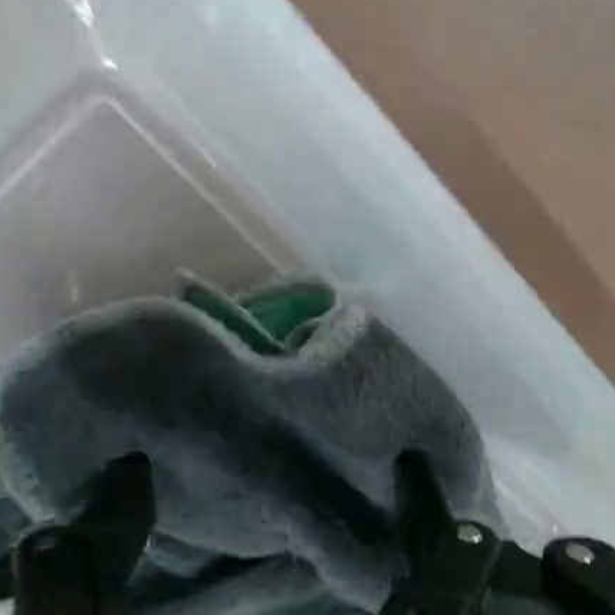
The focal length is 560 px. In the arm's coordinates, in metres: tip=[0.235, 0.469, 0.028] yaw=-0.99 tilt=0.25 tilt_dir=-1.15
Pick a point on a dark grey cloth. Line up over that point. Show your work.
Dark grey cloth: at (250, 420)
Spot straight below the gripper: (279, 467)
Error right in the picture ≈ -0.010 m
Error up in the picture ≈ 0.022 m
Picture right, in the arm's axes = (cos(yaw), sin(yaw)) = (cos(-0.99), sin(-0.99)) = (0.549, -0.836)
Picture up, in the arm's axes = (-sin(yaw), cos(yaw)) = (0.836, 0.549)
Move = error right × picture right + error up × picture up = -0.010 × (0.549, -0.836) + 0.022 × (0.836, 0.549) = (0.013, 0.020) m
New position = tip + move = (0.235, 0.469) + (0.013, 0.020) = (0.248, 0.489) m
Length of the move = √(0.013² + 0.020²) = 0.024 m
Already lined up (within 0.02 m)? 0.024 ≥ 0.02, so no
